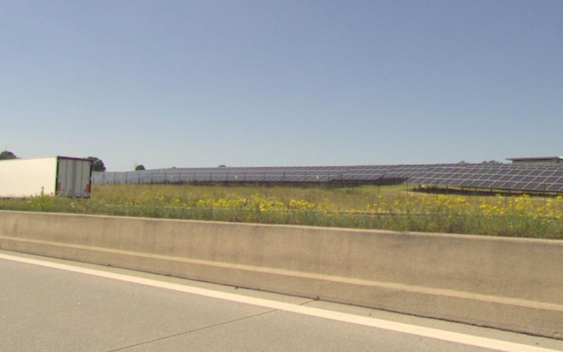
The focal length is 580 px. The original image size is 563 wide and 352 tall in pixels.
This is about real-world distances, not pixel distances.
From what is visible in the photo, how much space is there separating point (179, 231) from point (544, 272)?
5.73 meters

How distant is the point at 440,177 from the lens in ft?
199

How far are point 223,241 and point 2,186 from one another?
43.1m

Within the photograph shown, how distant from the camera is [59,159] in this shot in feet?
132

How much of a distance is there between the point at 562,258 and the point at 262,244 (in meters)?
4.01

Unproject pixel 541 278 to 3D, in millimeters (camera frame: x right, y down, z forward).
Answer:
(2544, 971, 5642)

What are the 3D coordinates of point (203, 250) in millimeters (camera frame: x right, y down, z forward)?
(-1203, 1124, 9065)

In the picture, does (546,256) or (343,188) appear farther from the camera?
(343,188)

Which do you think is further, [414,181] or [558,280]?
[414,181]

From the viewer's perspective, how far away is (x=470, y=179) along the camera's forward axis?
191 feet

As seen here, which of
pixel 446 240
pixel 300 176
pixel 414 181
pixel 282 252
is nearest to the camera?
pixel 446 240

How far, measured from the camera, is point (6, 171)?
46098mm

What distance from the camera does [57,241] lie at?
12188mm

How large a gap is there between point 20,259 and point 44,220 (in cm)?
94

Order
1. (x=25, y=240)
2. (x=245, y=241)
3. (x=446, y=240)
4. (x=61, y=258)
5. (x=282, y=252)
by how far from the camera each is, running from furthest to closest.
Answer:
(x=25, y=240), (x=61, y=258), (x=245, y=241), (x=282, y=252), (x=446, y=240)

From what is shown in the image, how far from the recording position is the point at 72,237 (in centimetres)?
1176

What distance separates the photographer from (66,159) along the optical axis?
39.8 metres

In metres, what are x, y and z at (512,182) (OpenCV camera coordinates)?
(21.76, 0.63, 54.36)

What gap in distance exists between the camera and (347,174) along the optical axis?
6432 centimetres

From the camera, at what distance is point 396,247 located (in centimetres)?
677

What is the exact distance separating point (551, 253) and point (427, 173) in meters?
59.0

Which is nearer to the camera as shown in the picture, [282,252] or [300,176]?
[282,252]

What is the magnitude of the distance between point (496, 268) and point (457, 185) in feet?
175
